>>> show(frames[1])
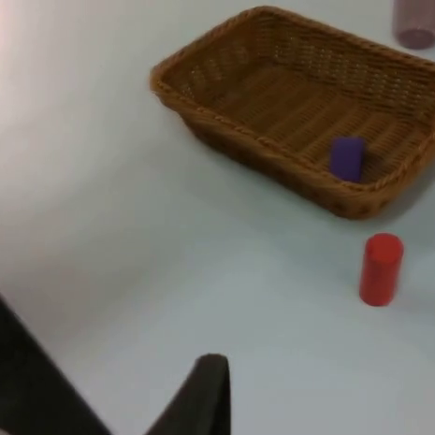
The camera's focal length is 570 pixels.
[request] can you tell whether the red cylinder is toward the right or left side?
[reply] Right.
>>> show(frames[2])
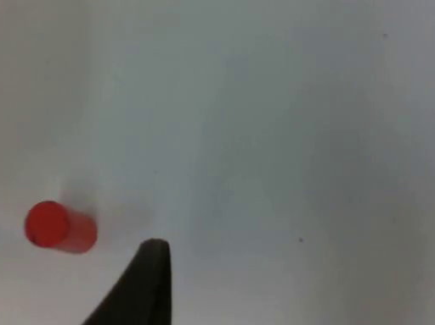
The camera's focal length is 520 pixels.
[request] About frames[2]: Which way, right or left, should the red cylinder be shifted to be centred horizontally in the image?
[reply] Right.
